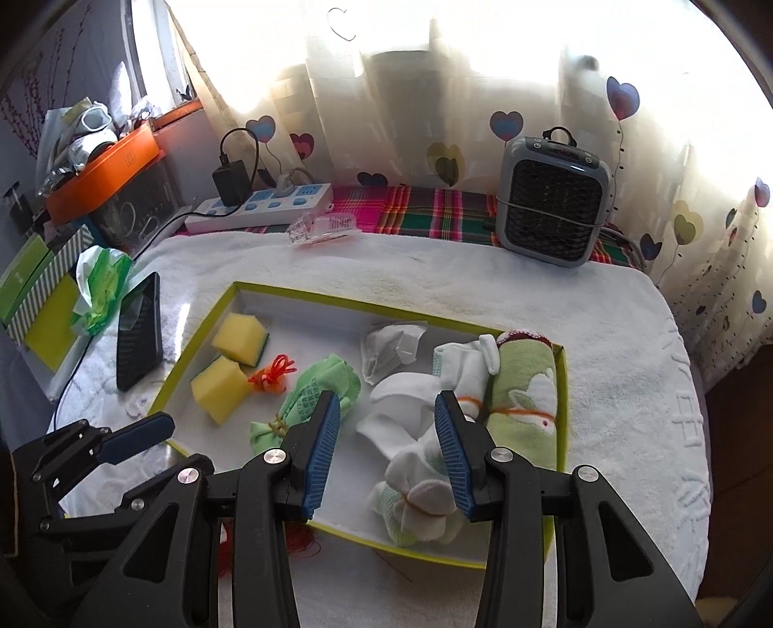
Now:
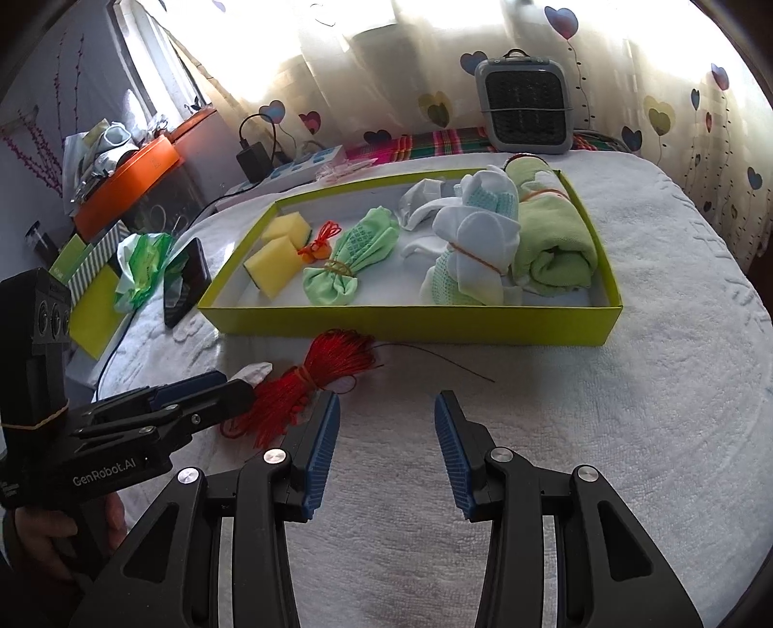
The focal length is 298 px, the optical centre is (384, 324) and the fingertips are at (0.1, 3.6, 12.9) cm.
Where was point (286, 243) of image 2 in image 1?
[235, 372]
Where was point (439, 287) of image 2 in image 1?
[382, 514]
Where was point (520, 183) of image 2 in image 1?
[509, 388]
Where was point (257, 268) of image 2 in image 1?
[204, 397]
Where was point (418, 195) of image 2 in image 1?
[390, 348]
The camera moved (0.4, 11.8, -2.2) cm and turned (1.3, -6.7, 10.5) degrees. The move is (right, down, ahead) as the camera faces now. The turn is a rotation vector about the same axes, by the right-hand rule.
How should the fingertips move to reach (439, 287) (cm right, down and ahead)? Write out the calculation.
Match in image 1: (382, 514)
Lens distortion: too large to triangulate
Depth ~ 15.2 cm
Right of the camera = (x - centre x) * depth / focal length = (439 - 384) * 15.2 / 298 = 2.8 cm
Down from the camera = (y - centre y) * depth / focal length = (287 - 324) * 15.2 / 298 = -1.9 cm
Offset = (right, down, depth) - fingertips = (2.8, -1.9, 15.2) - (0.1, 3.6, 12.9) = (2.7, -5.5, 2.3) cm
Would the fingertips close on that exact spot? no
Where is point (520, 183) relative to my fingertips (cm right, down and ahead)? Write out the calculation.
Match in image 1: (509, 388)
Lens distortion: too large to triangulate
Depth ~ 16.7 cm
Right of the camera ~ 9.1 cm
Down from the camera ~ -9.4 cm
Offset = (right, down, depth) - fingertips = (9.1, -9.4, 16.7) - (0.1, 3.6, 12.9) = (9.0, -13.0, 3.8) cm
Would the fingertips close on that exact spot? no
